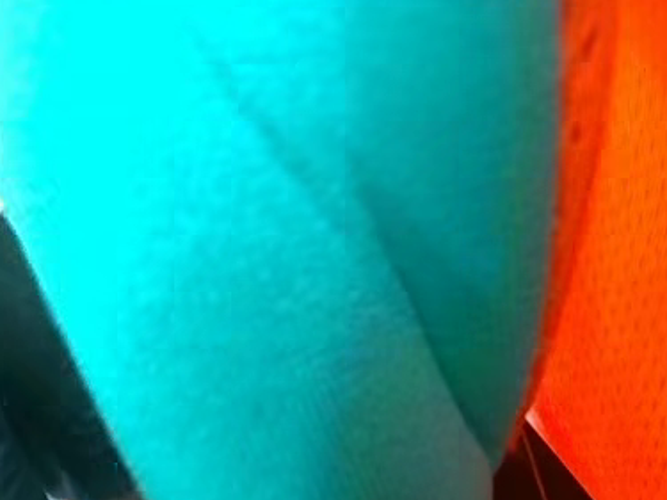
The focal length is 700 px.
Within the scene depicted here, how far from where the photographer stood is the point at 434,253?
0.178 feet

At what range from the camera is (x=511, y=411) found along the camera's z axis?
0.061 metres

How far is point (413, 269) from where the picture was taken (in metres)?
0.054

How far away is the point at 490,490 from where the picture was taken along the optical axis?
0.195 ft

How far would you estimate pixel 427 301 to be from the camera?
5.5cm

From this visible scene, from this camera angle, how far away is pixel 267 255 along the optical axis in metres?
0.052

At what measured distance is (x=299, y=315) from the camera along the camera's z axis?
0.052 m

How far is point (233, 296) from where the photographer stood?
0.052 meters
